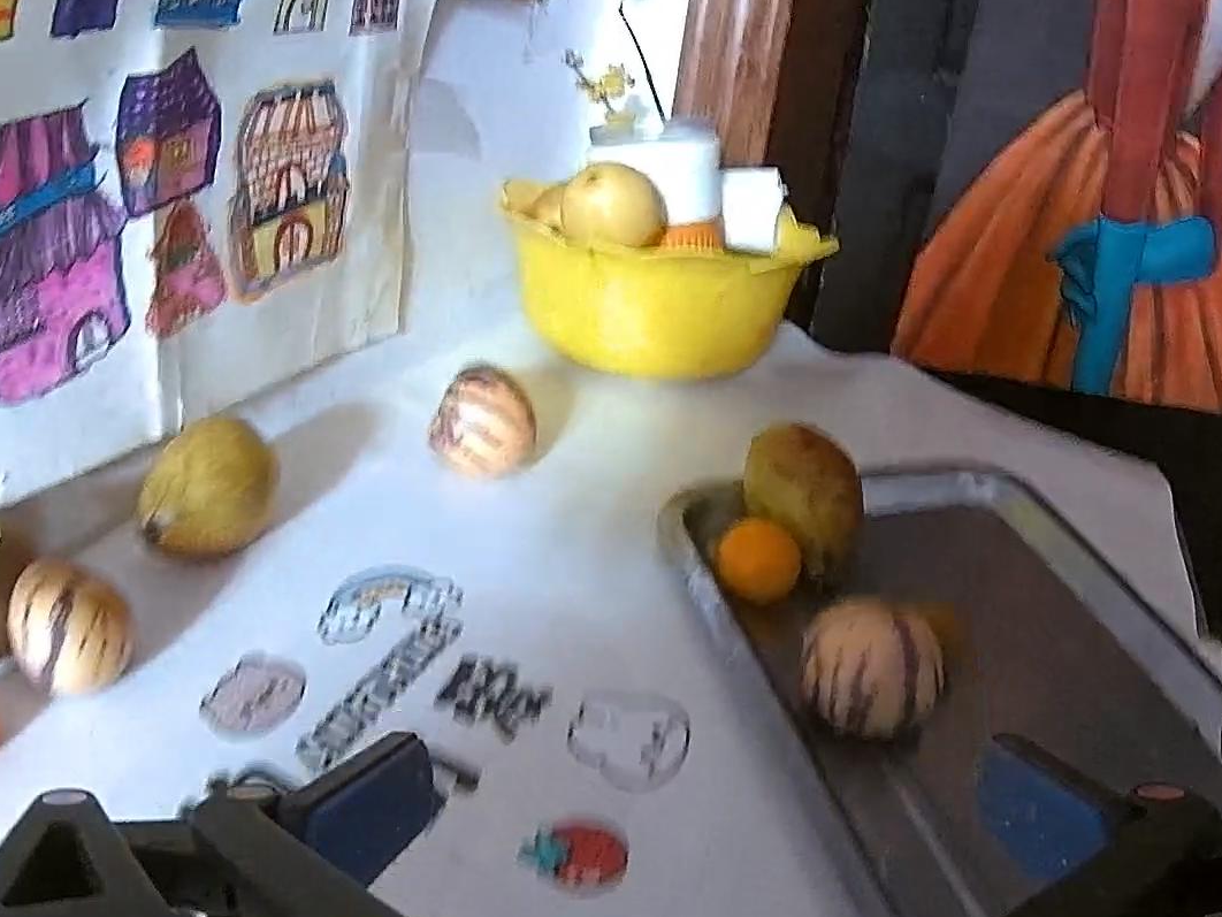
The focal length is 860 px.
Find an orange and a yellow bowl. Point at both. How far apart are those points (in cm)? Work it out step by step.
Orange: at (756, 559), depth ≈ 34.7 cm
Yellow bowl: at (654, 315), depth ≈ 47.7 cm
Difference across the image ≈ 14.4 cm
Depth difference = 47.7 − 34.7 = 13.0 cm
Distance = √(difference across the image² + depth difference²) = √(14.4² + 13.0²) = 19.4 cm
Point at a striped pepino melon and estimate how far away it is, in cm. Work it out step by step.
Position in the image: (871, 673)
Opposite edges: (801, 669), (944, 669)
Apparent size = 944 − 801 = 143 px
Actual size ≈ 5.0 cm
Distance from the camera = focal length × actual size ÷ apparent size = 860 × 5.0 ÷ 143 = 30.1 cm
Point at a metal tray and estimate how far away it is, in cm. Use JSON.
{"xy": [1070, 663], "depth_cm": 34.2}
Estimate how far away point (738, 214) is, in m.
0.540
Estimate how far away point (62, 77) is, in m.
0.214
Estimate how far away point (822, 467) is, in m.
0.365
